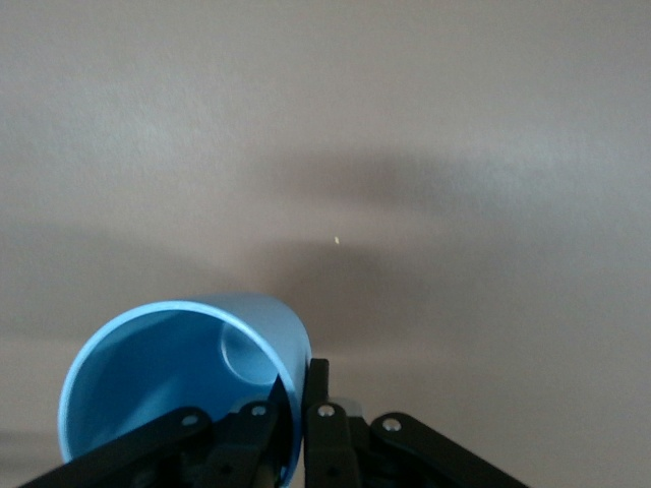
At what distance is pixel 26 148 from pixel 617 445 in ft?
1.655

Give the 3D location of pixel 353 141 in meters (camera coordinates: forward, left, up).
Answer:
(0.259, -0.016, 0.070)

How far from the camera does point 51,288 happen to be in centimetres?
26.0

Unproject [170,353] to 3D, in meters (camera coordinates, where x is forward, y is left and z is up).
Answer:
(0.176, 0.071, -0.047)

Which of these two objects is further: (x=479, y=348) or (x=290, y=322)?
(x=479, y=348)

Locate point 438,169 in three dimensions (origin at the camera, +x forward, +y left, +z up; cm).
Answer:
(26.9, -7.5, 5.4)

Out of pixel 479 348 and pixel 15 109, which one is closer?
pixel 15 109

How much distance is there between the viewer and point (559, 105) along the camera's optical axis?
0.267m

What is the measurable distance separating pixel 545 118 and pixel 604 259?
0.119m

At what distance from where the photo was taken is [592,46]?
26.0 centimetres

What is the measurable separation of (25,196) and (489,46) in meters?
0.311

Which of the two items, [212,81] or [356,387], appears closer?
[212,81]

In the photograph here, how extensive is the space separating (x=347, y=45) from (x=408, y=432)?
8.85 inches

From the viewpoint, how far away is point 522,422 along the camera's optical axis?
0.324 m

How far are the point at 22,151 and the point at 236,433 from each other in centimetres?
23.8

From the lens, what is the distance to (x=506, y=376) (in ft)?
1.023

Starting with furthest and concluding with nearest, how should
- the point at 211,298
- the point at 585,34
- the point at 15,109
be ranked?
the point at 585,34 > the point at 15,109 > the point at 211,298

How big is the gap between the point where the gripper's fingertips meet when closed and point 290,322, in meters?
0.044

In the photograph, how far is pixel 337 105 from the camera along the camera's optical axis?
0.252 metres

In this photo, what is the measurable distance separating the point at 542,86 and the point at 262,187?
0.199m

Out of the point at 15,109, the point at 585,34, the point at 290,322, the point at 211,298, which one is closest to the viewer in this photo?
the point at 211,298

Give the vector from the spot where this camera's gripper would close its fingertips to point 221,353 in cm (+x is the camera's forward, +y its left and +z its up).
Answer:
(4.7, 4.7, 0.6)

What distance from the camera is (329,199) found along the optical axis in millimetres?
266

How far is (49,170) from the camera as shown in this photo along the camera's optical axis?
0.244m

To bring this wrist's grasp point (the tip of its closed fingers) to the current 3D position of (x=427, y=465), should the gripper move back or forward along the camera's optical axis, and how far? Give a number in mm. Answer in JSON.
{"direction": "back", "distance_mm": 70}

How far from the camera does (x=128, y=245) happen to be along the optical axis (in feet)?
0.850

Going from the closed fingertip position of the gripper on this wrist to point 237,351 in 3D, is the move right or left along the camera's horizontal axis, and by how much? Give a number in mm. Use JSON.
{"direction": "left", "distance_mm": 40}
